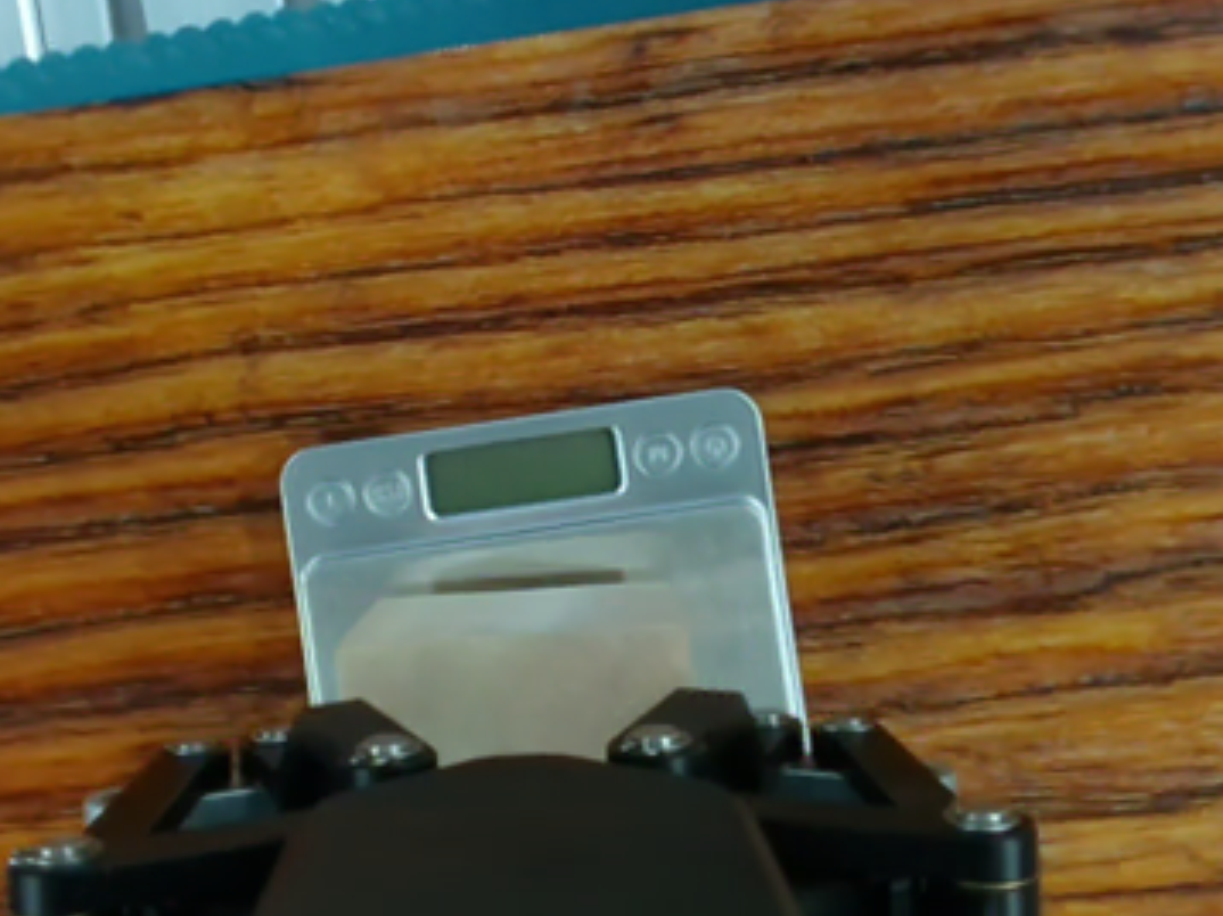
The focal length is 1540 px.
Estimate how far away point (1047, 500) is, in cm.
34.1
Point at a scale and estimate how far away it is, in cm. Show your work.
Pixel: (538, 562)
Opposite edges: (302, 623), (779, 555)
Size in the image = sqrt((779 - 302)^2 + (623 - 555)^2) = 482 px
True size: about 10.4 cm
Depth = focal length * true size / size in the image = 1540 * 10.4 / 482 = 33.2 cm
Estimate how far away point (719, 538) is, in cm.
33.1
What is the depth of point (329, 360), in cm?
34.6
